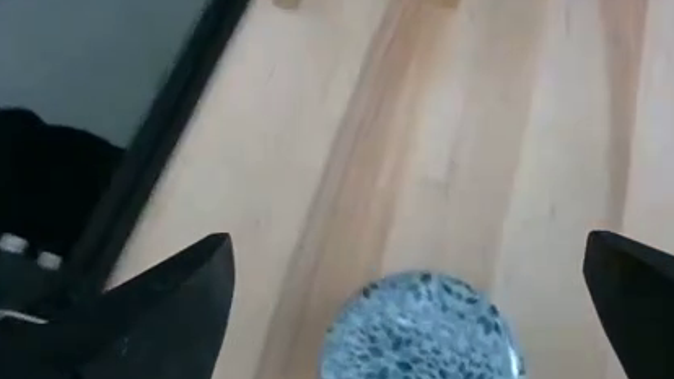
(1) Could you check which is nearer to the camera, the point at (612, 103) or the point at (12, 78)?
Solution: the point at (612, 103)
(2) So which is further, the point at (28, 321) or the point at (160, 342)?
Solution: the point at (28, 321)
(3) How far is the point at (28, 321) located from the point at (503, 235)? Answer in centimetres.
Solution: about 16.6 centimetres
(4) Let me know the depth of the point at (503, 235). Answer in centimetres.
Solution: about 20.8 centimetres
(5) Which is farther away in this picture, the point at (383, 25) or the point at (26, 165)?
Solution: the point at (26, 165)
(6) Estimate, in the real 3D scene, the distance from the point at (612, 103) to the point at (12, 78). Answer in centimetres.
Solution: about 137.9 centimetres
